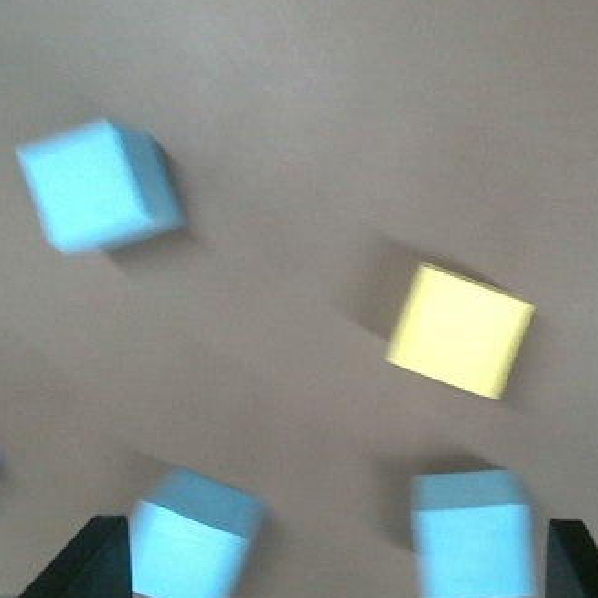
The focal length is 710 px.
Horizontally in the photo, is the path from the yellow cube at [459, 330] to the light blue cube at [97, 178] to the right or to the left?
left
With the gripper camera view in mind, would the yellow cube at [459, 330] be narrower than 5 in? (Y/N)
Y
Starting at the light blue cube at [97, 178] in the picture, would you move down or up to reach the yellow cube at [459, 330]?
down
